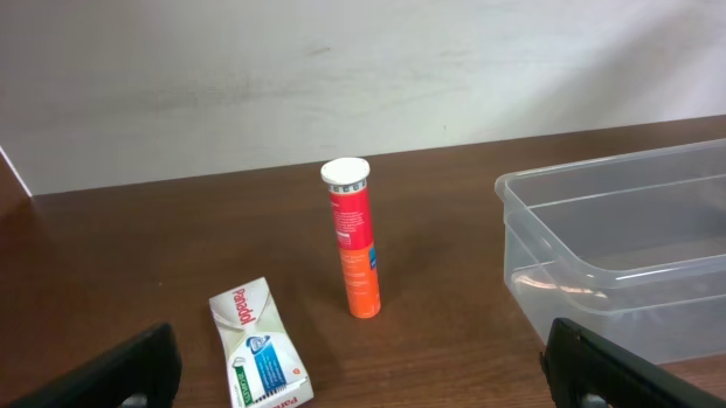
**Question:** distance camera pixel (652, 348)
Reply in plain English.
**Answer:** Maybe 0.240 metres.

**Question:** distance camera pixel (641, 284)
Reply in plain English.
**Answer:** Maybe 0.200 metres.

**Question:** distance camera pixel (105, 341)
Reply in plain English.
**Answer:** Maybe 0.336 metres.

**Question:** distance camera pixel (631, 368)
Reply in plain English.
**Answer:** Maybe 0.067 metres.

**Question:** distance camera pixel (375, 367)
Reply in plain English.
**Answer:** Maybe 0.283 metres.

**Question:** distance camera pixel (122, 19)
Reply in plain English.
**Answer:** Maybe 0.529 metres.

